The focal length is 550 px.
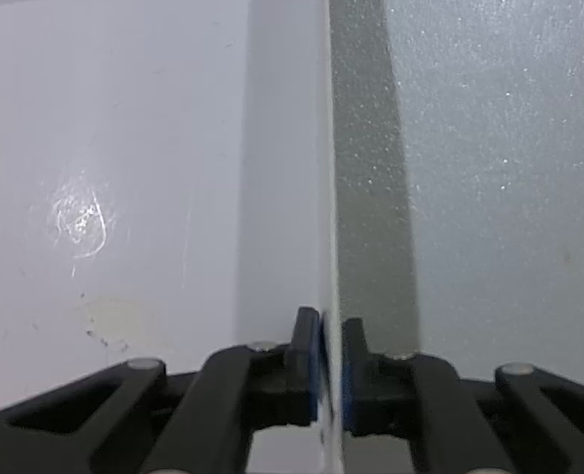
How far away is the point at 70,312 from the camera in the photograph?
6.95 inches

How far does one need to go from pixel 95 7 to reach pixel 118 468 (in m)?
0.228

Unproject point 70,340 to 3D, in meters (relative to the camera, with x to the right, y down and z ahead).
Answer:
(-0.075, 0.036, 0.173)

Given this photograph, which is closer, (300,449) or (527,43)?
(300,449)

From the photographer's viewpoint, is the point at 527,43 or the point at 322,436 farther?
the point at 527,43

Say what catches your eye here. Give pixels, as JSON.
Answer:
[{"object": "shallow white open-topped box", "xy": [320, 97]}]

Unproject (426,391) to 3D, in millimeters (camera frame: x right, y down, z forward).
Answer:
(20, 24, 80)

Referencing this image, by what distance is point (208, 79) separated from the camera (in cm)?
21.3

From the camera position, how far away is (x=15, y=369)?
169 mm

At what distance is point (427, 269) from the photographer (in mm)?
180

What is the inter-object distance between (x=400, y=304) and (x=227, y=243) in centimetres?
6.1

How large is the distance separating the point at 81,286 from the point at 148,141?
0.061 metres

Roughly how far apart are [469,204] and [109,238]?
0.421 ft

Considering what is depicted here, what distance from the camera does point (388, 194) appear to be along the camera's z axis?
0.191m

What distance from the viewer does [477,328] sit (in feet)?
0.561

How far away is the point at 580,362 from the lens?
16.4 centimetres

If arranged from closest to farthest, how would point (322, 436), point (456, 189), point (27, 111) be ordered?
1. point (322, 436)
2. point (456, 189)
3. point (27, 111)

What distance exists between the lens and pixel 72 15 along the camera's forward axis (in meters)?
0.233
